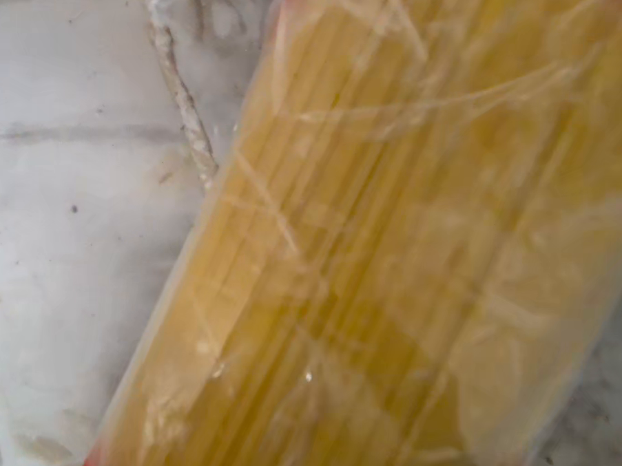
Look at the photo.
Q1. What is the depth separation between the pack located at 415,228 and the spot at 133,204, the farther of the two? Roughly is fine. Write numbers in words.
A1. Thirty-eight millimetres.

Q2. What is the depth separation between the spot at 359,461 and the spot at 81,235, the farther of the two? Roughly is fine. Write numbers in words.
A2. Thirty-nine millimetres.

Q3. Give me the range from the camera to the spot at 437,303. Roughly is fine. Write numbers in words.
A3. Seventy-nine millimetres.

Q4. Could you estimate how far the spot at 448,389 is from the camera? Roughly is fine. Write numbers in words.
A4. Eighty-one millimetres.

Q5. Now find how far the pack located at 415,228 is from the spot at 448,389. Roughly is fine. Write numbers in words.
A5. Twenty-six millimetres.

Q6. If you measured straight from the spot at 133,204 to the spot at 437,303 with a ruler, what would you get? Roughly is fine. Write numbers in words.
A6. Seventy-nine millimetres.

